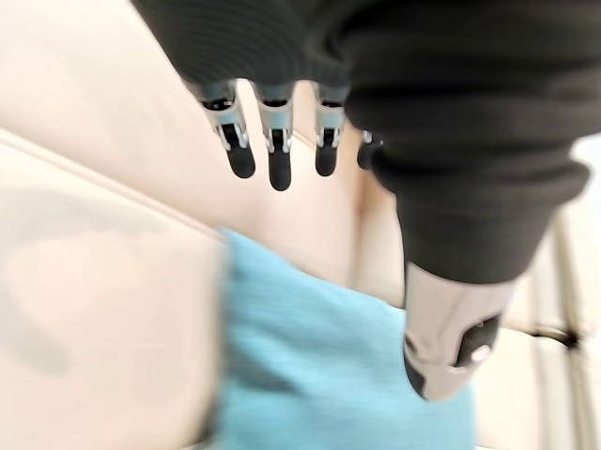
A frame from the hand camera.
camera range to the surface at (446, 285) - 0.069 metres
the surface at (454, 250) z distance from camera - 0.063 metres
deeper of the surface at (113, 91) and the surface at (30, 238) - The surface at (113, 91)
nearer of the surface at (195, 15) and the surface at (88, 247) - The surface at (195, 15)
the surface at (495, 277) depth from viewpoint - 0.064 metres
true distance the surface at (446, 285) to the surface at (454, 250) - 0.011 metres
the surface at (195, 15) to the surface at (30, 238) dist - 0.192 metres
